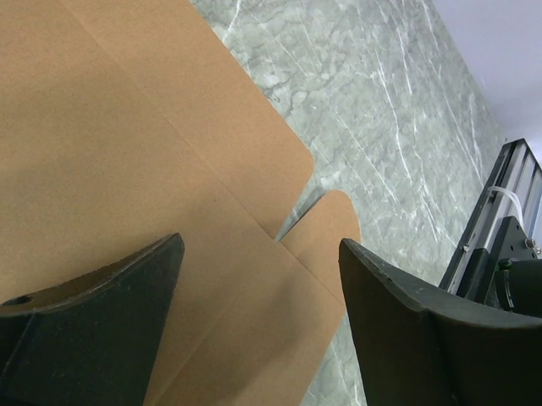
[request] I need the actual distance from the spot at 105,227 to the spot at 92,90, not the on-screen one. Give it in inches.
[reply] ~2.5 in
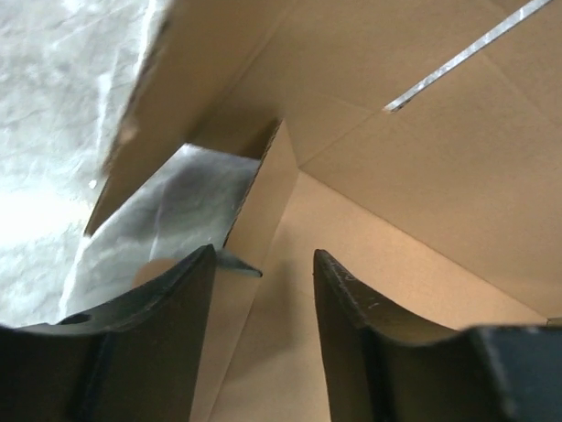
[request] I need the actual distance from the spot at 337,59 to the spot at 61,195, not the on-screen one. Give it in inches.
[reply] ~4.9 in
